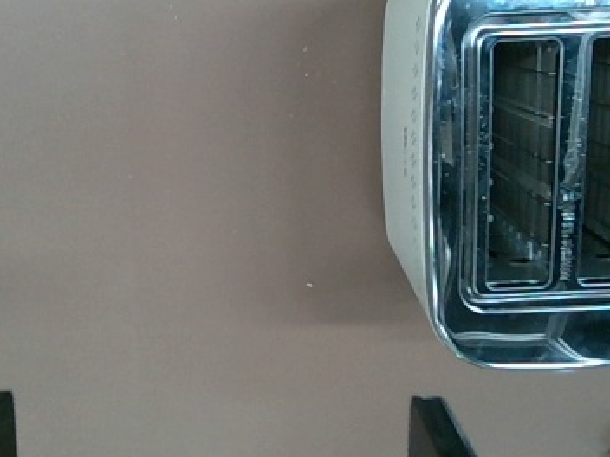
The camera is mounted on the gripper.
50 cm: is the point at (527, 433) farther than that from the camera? Yes
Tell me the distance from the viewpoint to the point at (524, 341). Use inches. 15.9 in
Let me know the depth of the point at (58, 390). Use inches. 23.3 in
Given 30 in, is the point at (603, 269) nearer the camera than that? Yes
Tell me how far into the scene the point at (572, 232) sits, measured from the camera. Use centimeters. 38.6 cm
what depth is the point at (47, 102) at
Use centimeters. 51.9 cm
